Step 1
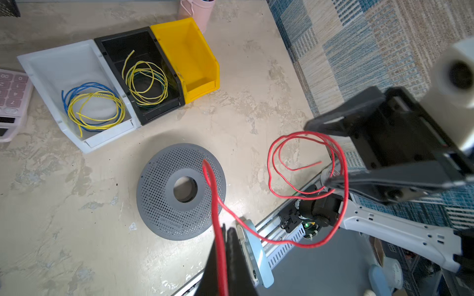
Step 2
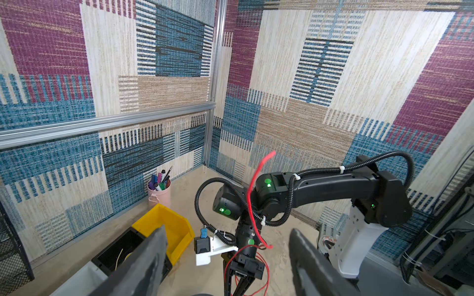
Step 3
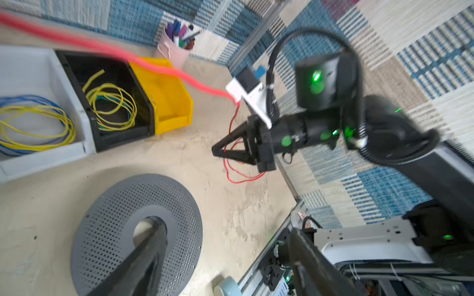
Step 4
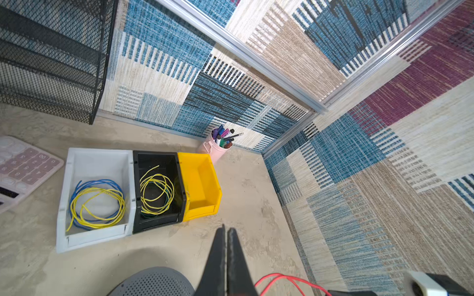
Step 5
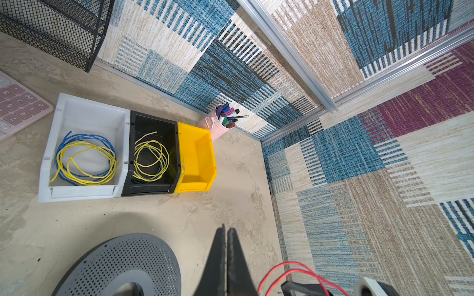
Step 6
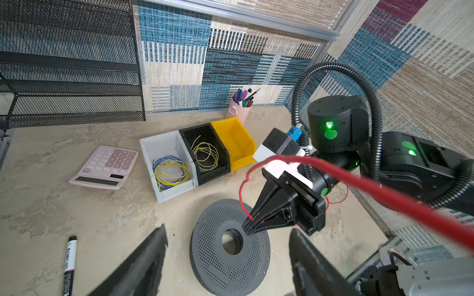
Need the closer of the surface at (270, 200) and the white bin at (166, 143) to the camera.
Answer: surface at (270, 200)
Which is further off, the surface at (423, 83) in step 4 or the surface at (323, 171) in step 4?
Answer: surface at (323, 171) in step 4
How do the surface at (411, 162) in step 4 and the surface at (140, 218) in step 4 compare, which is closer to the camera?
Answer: surface at (140, 218) in step 4
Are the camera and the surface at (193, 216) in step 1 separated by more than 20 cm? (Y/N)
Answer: Y
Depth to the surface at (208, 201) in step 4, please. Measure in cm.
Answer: 56.0
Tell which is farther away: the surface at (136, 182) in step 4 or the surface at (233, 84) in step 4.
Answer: surface at (233, 84) in step 4
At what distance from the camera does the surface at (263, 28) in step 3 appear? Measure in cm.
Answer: 76.0
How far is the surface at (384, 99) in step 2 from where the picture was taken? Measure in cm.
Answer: 56.9
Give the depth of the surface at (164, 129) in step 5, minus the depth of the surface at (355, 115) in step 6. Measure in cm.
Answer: 25.8
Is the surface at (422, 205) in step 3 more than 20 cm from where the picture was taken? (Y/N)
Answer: Y
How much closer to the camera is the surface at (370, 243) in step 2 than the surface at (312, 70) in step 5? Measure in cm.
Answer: 20.3
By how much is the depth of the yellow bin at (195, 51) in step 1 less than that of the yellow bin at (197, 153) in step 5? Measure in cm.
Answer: 8.7
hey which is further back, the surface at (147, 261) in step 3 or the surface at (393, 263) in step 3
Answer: surface at (393, 263) in step 3
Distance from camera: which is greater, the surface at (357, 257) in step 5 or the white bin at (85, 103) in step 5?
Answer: surface at (357, 257) in step 5
